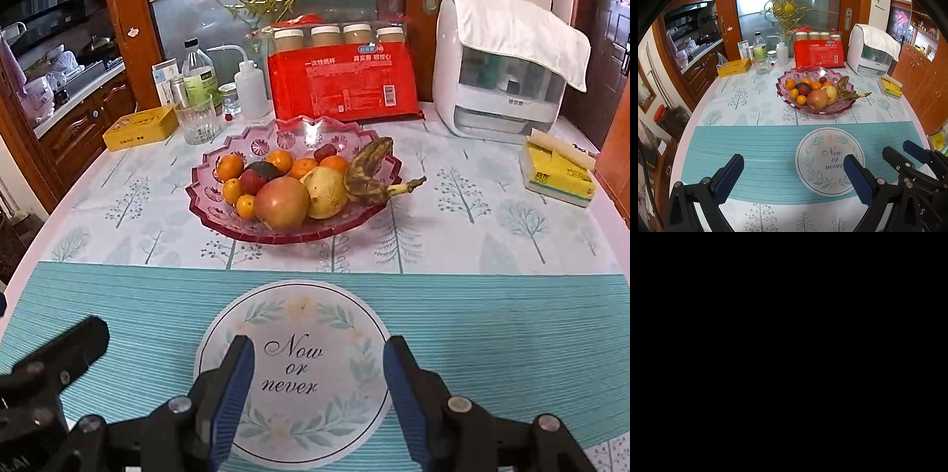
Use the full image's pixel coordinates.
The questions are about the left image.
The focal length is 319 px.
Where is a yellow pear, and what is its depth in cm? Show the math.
Pixel: (327, 191)
Endpoints: (320, 165), (329, 217)
Size in pixels = sqrt((329 - 320)^2 + (217 - 165)^2) = 53 px
Actual size ≈ 6.4 cm
Distance = focal length * actual size / size in pixels = 319 * 6.4 / 53 = 38.5 cm
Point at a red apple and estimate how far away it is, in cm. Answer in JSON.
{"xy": [282, 201], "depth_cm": 34.7}
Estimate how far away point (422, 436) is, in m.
0.07
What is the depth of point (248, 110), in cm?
62.6
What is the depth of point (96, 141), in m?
1.32
